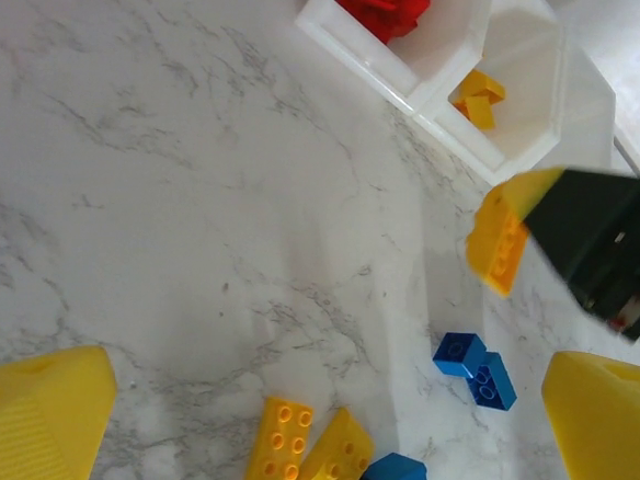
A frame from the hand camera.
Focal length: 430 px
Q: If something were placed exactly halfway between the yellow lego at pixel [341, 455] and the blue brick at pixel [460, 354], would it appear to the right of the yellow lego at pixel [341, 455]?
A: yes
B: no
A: A
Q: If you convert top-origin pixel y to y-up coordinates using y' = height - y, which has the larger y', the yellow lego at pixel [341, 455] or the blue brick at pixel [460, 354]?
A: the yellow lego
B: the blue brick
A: B
